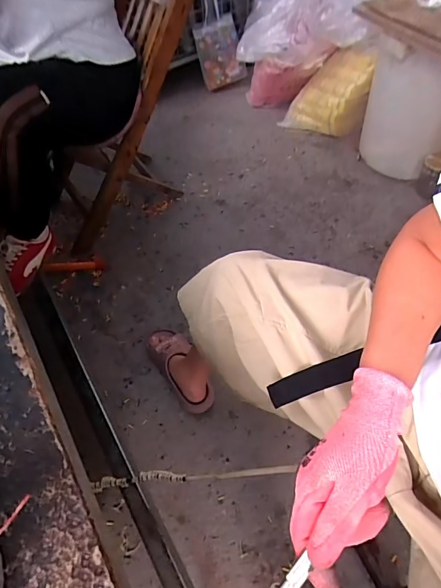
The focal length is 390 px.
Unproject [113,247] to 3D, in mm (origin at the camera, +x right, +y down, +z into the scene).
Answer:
(-340, -149, 1225)

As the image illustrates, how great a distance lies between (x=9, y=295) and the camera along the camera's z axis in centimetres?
50.7

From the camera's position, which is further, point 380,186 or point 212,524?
point 380,186

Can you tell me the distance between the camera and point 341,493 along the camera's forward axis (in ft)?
0.880

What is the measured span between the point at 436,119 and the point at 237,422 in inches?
39.48

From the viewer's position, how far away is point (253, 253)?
60.7 cm

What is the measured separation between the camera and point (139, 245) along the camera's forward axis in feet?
3.995

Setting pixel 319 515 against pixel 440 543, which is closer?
pixel 319 515

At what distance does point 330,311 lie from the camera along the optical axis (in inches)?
20.70

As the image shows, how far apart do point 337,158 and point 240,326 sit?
3.283ft

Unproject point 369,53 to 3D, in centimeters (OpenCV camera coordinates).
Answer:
(46.1, -74.5, 119.6)

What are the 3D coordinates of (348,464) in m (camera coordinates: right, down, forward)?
(0.091, 0.122, 0.275)

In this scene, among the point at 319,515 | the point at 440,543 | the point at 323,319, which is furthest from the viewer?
the point at 323,319

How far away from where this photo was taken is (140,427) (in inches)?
35.77

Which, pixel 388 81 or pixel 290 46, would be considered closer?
pixel 388 81

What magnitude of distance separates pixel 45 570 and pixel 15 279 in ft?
2.530

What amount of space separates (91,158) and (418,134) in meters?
0.942

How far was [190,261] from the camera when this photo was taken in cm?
119.3

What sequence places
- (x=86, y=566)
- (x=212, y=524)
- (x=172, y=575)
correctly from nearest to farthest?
1. (x=86, y=566)
2. (x=172, y=575)
3. (x=212, y=524)

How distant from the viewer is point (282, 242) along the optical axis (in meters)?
1.179

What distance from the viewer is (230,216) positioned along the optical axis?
126.1cm

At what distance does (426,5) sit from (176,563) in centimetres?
132.4

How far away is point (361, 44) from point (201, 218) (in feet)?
2.403
